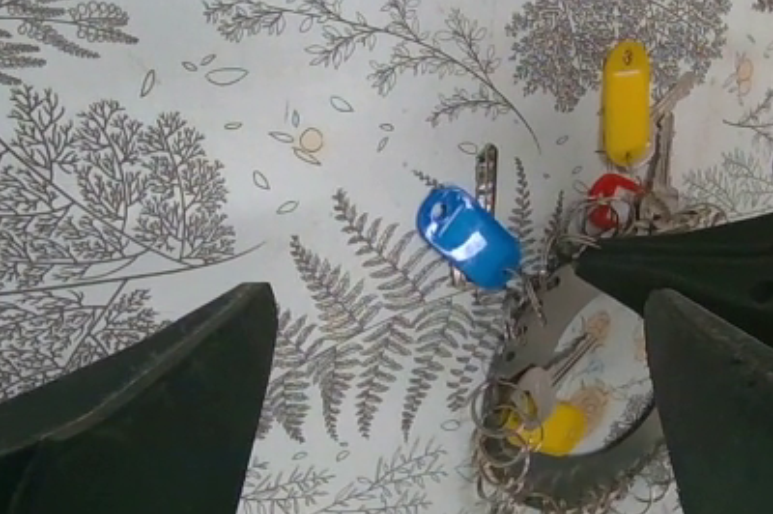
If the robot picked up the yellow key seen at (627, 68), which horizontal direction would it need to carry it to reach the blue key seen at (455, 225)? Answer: Left.
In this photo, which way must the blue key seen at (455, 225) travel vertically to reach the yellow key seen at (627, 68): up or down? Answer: Up.
